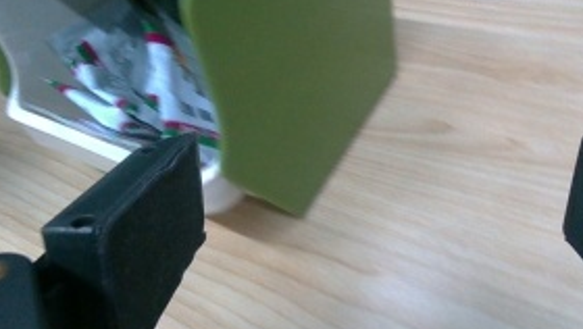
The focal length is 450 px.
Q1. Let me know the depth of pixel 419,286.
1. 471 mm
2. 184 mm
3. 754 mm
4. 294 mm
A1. 2.

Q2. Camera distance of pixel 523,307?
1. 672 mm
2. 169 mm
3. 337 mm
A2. 2.

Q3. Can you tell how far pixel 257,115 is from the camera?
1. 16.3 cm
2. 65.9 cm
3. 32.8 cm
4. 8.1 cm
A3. 1.

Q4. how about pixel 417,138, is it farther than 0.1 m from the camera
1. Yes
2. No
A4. 1.

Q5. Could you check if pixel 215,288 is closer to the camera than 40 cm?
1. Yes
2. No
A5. 1.

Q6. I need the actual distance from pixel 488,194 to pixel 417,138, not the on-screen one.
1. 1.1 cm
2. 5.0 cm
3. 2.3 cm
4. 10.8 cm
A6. 2.

